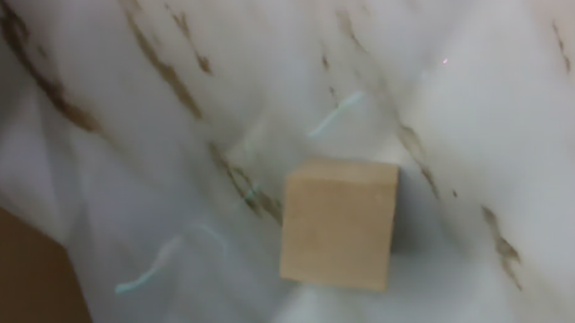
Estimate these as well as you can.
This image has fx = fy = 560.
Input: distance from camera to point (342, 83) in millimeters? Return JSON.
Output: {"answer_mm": 342}
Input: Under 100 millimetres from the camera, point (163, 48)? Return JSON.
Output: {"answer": false}
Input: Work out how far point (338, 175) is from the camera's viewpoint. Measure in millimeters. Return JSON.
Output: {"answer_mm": 304}
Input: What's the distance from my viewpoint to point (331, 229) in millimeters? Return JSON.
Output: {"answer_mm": 301}
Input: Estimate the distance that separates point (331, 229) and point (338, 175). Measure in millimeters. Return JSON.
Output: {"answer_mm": 29}
